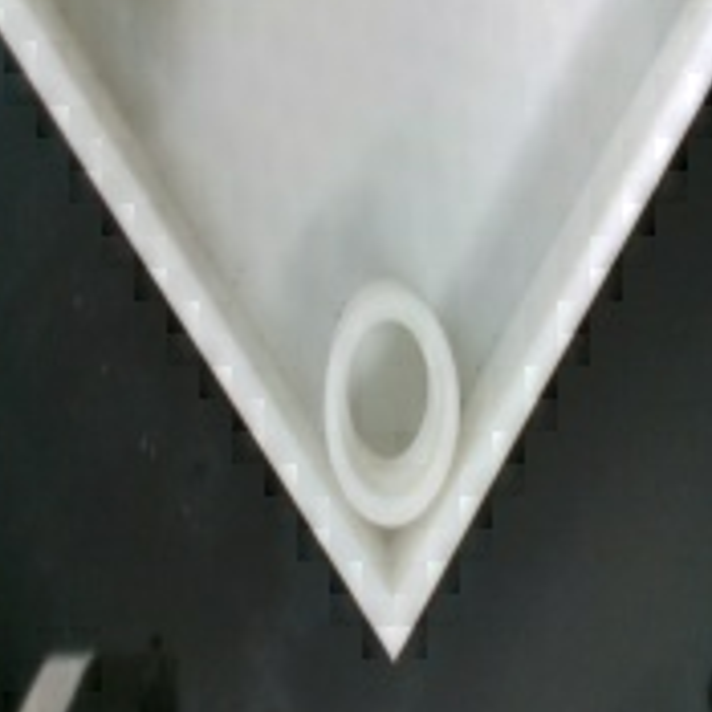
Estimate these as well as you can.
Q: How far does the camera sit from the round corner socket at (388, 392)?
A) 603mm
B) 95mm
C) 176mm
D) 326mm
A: C)
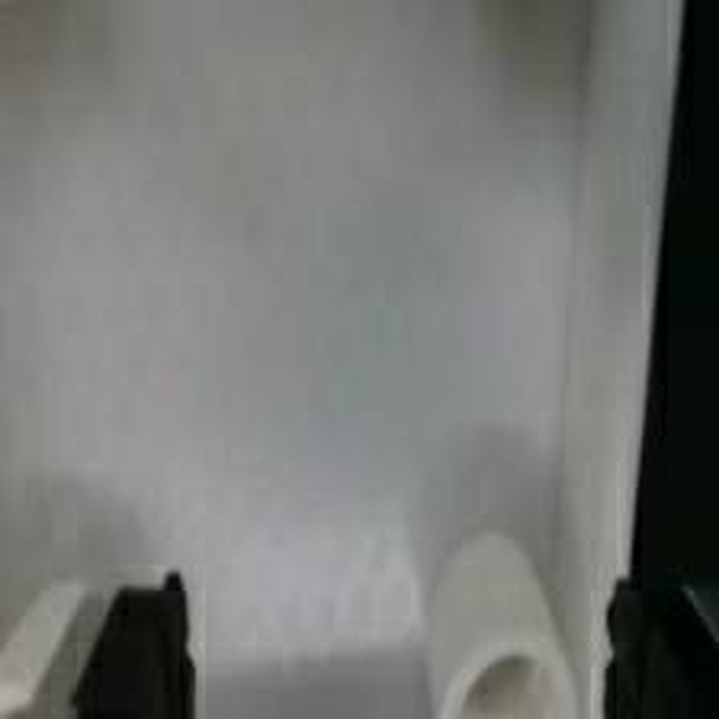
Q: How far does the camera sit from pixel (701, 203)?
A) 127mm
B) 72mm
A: A)
